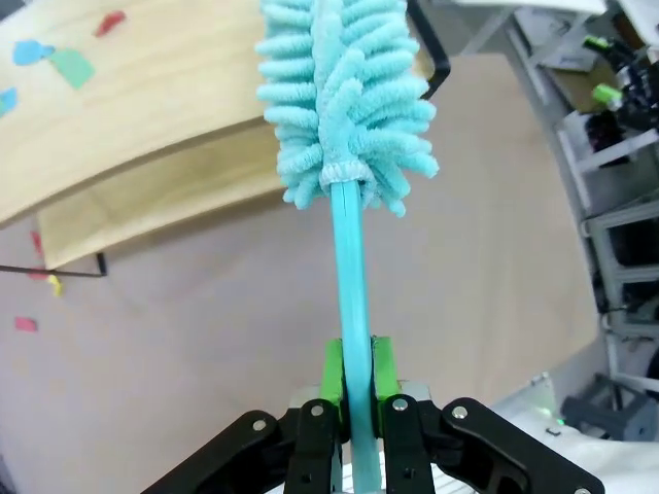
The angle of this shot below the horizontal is 80°.
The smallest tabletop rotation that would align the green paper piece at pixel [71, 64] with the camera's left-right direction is 42°.
